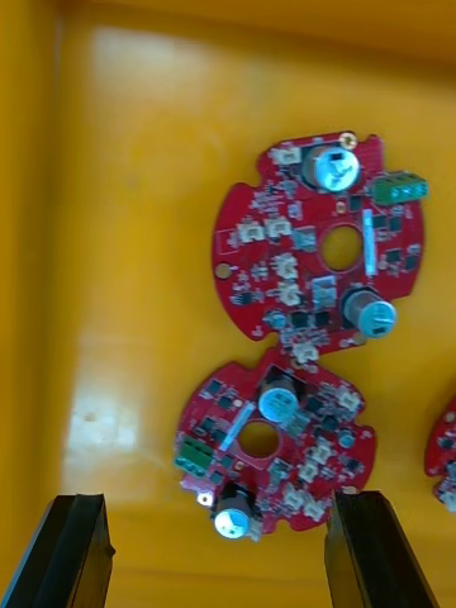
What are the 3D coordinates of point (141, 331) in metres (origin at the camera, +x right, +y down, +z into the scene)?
(-0.038, 0.012, 0.221)

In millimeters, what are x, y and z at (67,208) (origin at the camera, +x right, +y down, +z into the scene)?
(-65, -39, 199)

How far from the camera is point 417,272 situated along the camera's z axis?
0.214 meters

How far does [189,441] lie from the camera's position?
0.237 m

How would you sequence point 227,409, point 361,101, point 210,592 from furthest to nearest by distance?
point 210,592 → point 227,409 → point 361,101

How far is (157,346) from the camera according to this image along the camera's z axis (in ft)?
0.734

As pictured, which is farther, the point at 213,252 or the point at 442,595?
the point at 442,595

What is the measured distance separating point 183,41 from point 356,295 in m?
0.121

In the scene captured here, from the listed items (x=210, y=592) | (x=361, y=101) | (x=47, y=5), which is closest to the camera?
(x=47, y=5)

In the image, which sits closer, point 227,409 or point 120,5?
point 120,5

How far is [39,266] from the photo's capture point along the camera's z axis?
0.651ft

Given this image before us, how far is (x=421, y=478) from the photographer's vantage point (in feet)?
0.844

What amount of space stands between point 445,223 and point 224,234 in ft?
0.312

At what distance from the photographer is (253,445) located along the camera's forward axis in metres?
0.239

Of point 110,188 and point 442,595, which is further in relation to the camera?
point 442,595

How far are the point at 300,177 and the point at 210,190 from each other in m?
0.036

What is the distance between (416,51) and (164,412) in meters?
0.184

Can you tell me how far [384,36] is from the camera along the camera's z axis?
165 millimetres

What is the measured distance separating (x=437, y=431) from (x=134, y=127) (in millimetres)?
186

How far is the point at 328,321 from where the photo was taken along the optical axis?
0.213 meters

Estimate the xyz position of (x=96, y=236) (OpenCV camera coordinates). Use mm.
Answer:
(-54, -28, 204)

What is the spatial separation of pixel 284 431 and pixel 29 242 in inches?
5.41

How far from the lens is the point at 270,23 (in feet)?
0.552
